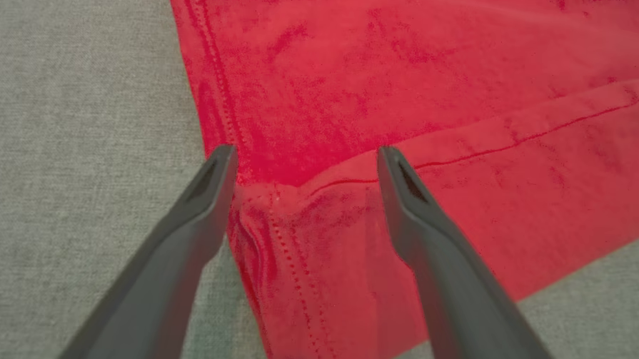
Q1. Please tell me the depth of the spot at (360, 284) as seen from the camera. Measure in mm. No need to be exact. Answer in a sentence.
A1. It's 131 millimeters away.

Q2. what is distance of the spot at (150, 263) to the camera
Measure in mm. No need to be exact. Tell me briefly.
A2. 69 millimeters or so.

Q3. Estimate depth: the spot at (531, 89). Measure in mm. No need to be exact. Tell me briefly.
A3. Estimated at 167 millimeters.

